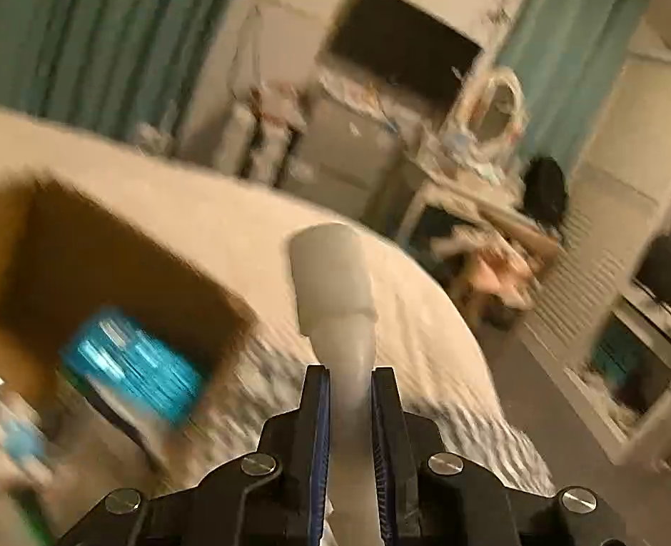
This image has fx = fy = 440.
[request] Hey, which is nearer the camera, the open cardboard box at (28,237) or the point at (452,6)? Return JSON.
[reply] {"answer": "open cardboard box at (28,237)"}
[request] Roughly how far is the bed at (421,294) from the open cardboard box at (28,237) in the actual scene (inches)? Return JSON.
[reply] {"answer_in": 19.6}
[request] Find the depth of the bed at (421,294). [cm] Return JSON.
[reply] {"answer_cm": 62.0}
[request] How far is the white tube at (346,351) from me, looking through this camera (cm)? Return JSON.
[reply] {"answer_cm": 11.8}
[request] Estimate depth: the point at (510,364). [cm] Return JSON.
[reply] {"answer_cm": 222.3}
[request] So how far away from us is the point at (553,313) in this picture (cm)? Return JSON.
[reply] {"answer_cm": 244.1}
